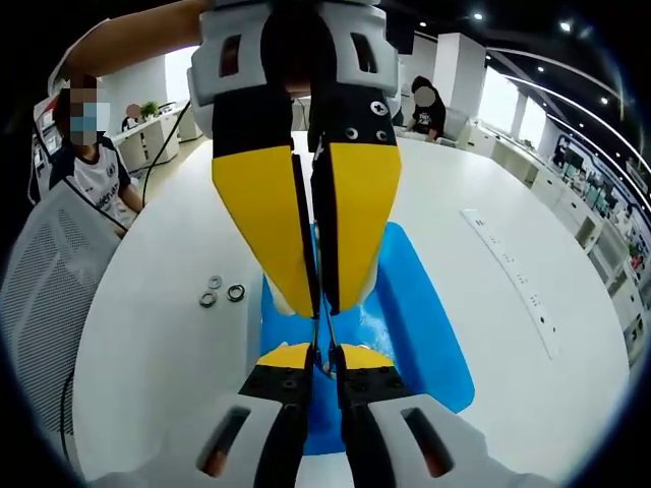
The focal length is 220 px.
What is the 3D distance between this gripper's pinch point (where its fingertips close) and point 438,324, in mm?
73

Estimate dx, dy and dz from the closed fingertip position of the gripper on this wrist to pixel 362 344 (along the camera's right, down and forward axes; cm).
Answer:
(2.4, 1.6, 3.6)

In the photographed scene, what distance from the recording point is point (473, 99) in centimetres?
259.2

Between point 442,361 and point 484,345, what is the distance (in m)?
0.092

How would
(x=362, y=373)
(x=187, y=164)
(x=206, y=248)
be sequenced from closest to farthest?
(x=362, y=373) → (x=206, y=248) → (x=187, y=164)

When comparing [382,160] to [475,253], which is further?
[475,253]

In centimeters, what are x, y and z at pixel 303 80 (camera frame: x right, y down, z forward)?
(-1.0, -7.3, 7.2)

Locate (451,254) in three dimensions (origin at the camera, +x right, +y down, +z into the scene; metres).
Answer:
(0.160, 0.008, 0.247)

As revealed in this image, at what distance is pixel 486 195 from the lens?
1.306ft

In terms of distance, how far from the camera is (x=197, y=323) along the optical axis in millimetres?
161

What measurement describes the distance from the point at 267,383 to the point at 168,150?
3.548 m

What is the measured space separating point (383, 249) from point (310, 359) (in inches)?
5.66

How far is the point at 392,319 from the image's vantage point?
177 millimetres

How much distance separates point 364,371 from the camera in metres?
0.077

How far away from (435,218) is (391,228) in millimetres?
156

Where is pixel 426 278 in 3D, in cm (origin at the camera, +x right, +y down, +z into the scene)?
(7.4, 2.2, 14.8)

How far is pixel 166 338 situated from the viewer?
14.4cm

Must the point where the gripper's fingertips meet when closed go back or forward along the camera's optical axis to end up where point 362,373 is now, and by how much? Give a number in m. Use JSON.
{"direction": "back", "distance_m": 0.050}

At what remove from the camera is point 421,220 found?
0.295 metres

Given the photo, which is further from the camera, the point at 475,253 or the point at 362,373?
the point at 475,253

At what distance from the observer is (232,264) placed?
213 mm

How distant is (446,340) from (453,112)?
7.653 ft

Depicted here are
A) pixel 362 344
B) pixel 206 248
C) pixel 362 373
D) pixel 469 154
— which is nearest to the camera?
pixel 362 373

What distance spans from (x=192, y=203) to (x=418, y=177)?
0.430 m

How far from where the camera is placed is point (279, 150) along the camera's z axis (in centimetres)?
4.9

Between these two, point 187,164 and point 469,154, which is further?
point 469,154

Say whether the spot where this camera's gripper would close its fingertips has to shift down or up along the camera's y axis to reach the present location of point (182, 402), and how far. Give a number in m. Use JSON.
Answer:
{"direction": "down", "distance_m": 0.059}
